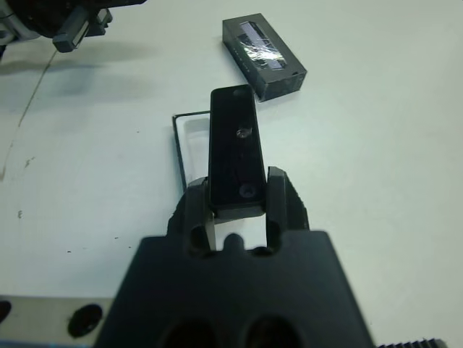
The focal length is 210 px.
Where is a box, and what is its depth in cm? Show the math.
Position in the image: (273, 72)
Opposite edges: (240, 68), (282, 41)
Span in pixels = √((282 − 240)² + (68 − 41)²) = 50 px
Real span ≈ 5.7 cm
Distance = focal length × real span ÷ span in pixels = 210 × 5.7 ÷ 50 = 23.9 cm
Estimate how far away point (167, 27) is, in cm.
28.3
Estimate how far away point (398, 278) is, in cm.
18.1
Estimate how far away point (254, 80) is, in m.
0.24
